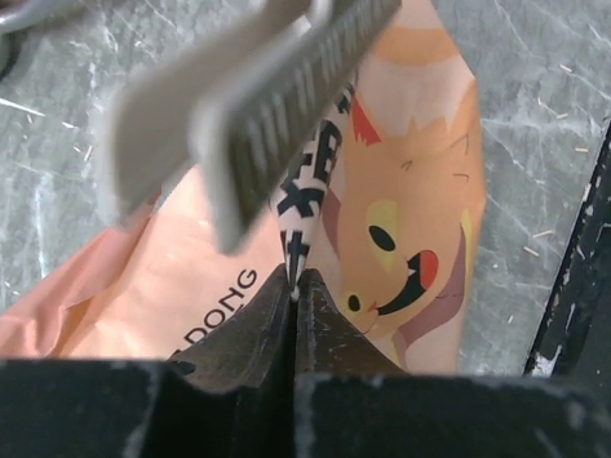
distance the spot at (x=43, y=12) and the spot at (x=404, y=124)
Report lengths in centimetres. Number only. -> 25.1
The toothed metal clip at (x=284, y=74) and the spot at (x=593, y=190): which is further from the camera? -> spot at (x=593, y=190)
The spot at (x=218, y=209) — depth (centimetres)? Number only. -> 6.1
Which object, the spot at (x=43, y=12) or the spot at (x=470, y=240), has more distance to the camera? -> spot at (x=43, y=12)
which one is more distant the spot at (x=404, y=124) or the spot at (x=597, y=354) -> spot at (x=597, y=354)
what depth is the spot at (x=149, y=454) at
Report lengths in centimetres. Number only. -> 3.3
